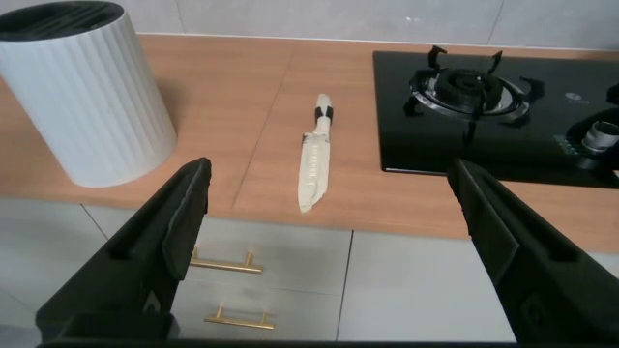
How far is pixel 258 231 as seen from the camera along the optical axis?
17.81 inches

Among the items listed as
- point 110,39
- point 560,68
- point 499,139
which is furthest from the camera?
point 560,68

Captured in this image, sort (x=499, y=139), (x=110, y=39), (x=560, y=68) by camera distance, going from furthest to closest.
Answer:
1. (x=560, y=68)
2. (x=499, y=139)
3. (x=110, y=39)

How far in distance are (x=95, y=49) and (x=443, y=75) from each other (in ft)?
1.843

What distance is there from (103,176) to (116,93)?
119 millimetres

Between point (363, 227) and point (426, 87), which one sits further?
point (426, 87)

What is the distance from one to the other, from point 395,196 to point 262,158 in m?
0.194

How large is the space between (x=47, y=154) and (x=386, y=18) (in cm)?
76.5

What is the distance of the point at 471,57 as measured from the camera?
2.360 feet

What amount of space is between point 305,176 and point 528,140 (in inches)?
14.18

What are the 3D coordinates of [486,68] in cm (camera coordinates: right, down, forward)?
(37.7, -21.9, 66.5)

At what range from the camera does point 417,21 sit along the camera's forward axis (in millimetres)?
800

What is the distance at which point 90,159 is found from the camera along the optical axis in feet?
1.308

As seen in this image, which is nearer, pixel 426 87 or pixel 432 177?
pixel 432 177

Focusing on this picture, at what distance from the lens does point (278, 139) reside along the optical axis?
1.614ft

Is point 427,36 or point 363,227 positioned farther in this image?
point 427,36

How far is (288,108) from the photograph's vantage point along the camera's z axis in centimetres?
55.3

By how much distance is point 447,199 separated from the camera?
0.414 meters

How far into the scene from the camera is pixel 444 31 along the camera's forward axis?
0.808 m

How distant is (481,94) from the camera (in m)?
0.559

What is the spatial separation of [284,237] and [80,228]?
0.350 metres

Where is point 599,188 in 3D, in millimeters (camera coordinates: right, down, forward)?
(395, 22, 425)

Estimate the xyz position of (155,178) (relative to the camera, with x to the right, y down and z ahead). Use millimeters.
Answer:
(-210, 9, 436)
